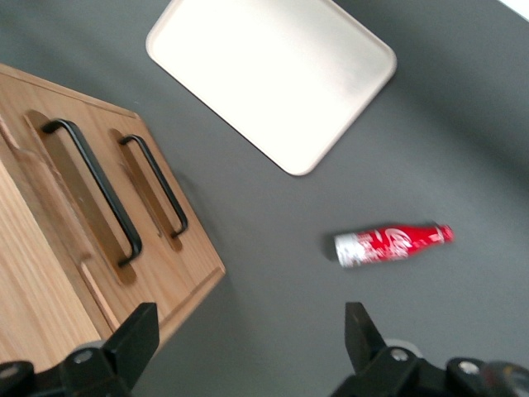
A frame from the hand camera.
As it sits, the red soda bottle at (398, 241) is 4 cm tall.
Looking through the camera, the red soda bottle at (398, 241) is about 52 cm away.
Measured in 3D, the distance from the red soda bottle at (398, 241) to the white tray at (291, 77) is 33 cm.
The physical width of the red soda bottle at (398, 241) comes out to 5 cm.
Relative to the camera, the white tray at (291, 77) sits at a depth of 55 cm.
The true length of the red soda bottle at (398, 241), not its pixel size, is 19 cm.
